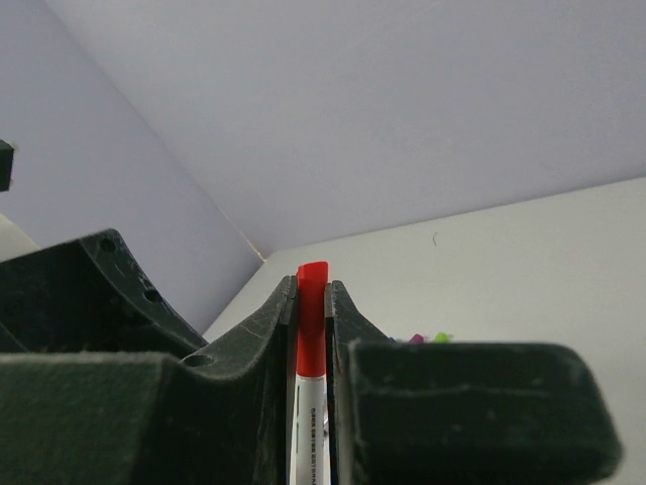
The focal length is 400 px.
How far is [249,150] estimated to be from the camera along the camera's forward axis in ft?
2.597

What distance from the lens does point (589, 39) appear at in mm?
425

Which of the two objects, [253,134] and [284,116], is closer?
[284,116]

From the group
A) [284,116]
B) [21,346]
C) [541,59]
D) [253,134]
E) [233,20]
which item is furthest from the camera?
[253,134]

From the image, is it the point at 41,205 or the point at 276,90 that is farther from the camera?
the point at 41,205

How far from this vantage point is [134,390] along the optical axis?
32 mm

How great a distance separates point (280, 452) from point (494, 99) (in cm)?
53.2

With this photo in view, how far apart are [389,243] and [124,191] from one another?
22.08 inches

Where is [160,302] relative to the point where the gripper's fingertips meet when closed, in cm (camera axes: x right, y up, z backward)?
(-7.7, -1.3, -3.8)

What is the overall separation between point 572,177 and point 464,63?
21.2 centimetres

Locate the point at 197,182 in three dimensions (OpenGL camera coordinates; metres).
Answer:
(-0.320, 0.137, -0.951)

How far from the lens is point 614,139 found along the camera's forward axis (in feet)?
1.568

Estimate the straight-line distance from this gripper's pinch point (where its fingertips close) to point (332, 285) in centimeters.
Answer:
1.6

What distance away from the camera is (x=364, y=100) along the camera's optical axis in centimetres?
60.0

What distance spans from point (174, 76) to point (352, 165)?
389mm

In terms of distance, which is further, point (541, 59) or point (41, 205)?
point (41, 205)

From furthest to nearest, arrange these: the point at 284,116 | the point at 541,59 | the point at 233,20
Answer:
the point at 284,116, the point at 233,20, the point at 541,59

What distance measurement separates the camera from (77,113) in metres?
0.786

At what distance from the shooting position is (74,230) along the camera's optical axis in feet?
2.462

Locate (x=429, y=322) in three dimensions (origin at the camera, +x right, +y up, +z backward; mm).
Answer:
(122, -102, -489)

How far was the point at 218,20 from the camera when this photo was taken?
626 millimetres

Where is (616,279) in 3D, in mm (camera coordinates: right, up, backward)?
(283, -39, -389)

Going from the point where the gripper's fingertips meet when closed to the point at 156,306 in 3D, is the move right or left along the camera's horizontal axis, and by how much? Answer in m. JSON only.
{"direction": "left", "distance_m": 0.077}

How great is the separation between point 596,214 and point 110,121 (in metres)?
0.888

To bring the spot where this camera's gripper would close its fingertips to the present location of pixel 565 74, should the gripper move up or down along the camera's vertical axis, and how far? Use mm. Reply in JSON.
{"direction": "up", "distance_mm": 209}

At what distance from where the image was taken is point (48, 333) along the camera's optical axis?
161 millimetres

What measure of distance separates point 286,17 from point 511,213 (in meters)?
0.431
